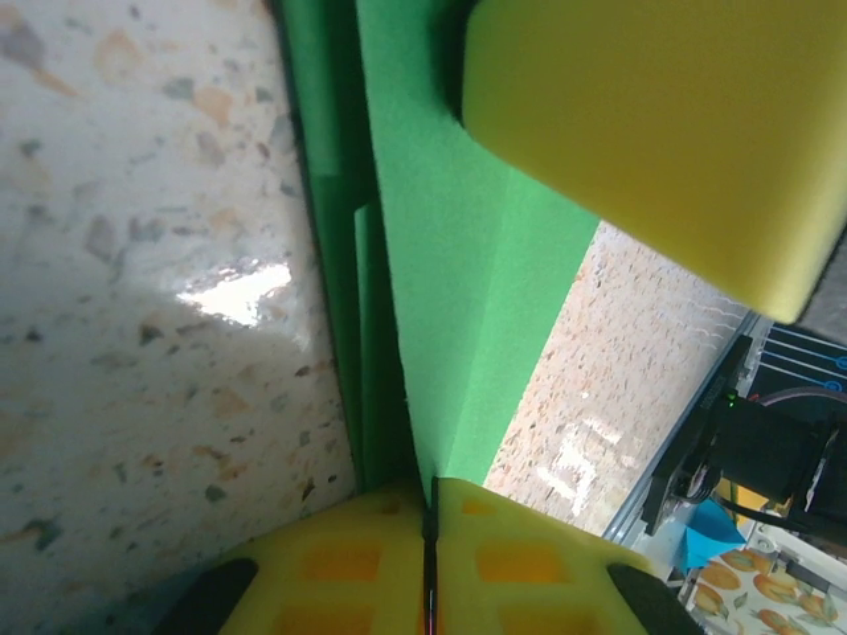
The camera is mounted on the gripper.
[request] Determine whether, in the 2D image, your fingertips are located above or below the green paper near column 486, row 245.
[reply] below
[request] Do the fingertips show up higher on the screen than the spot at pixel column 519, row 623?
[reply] yes
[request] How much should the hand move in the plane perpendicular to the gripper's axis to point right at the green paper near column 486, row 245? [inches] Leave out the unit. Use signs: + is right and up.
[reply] +0, +2
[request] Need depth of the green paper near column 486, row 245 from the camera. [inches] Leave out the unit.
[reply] 3
